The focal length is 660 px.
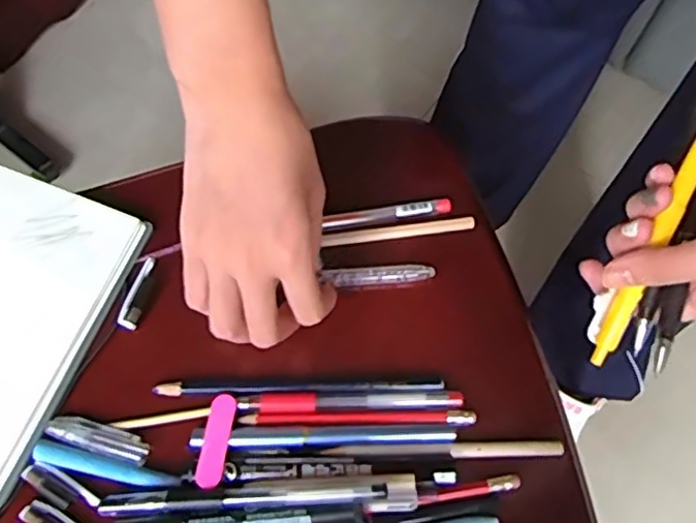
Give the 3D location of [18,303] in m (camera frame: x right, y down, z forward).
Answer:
(-0.186, 0.024, 0.374)

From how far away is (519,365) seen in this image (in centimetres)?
38.5

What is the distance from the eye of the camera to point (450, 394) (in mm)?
370

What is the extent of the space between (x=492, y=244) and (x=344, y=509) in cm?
18.1

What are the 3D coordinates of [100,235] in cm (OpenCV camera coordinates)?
(-14.7, -1.6, 39.4)

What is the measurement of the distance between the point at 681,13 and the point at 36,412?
2.513ft

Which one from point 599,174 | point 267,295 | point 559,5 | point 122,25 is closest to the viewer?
point 267,295

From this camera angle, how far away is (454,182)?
16.60 inches

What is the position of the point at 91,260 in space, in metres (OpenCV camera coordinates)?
(-0.150, 0.000, 0.387)

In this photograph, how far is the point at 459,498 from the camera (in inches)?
13.78

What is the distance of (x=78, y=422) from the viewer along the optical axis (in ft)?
1.18

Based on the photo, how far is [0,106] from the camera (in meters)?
0.94

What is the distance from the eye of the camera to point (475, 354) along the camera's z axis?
1.265 feet

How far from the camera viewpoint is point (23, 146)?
2.946ft

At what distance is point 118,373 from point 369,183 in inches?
7.45

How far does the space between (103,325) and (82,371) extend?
28mm

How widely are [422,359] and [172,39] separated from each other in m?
0.22

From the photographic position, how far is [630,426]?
2.769 ft

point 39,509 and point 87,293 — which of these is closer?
point 39,509

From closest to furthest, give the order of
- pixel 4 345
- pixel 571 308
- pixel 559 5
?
1. pixel 4 345
2. pixel 559 5
3. pixel 571 308

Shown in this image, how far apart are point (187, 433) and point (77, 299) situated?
100 mm

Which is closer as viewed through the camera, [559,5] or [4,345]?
[4,345]
